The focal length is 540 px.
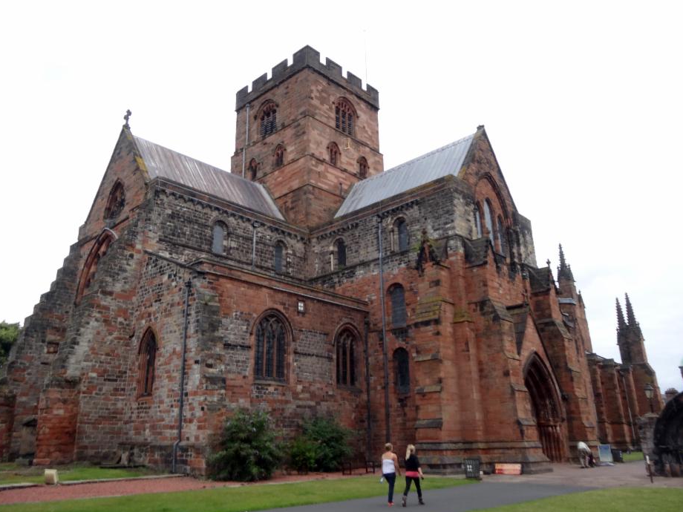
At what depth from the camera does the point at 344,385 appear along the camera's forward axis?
25.1 m

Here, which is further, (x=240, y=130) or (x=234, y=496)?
(x=240, y=130)

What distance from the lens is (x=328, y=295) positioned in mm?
25657

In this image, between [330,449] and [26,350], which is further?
[26,350]

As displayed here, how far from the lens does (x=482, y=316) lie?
909 inches

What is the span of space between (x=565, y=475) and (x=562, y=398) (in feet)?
19.9

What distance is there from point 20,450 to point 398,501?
1758 centimetres

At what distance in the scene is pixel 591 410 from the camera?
2668 centimetres

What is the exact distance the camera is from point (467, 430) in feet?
70.7

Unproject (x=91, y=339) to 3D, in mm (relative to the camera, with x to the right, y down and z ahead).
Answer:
(-10103, 3372, 21925)

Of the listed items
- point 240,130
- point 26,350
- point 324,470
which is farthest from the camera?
point 240,130

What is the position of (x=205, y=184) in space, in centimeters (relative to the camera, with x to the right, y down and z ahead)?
(-780, -411, 3096)

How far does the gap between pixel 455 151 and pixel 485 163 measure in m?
1.98

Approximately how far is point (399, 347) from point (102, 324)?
13.2m

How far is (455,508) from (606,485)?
705 centimetres

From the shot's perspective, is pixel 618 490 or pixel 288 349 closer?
pixel 618 490

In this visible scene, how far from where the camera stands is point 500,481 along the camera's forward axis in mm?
17540

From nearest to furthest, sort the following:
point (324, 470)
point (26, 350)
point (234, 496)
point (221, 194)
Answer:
point (234, 496), point (324, 470), point (26, 350), point (221, 194)

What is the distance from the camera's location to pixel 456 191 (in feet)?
85.9

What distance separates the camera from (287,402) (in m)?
21.9

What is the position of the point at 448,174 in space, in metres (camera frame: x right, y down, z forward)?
(5.28, -4.01, 26.78)

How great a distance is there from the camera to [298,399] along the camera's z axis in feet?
73.8

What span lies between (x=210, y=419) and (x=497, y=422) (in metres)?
11.0
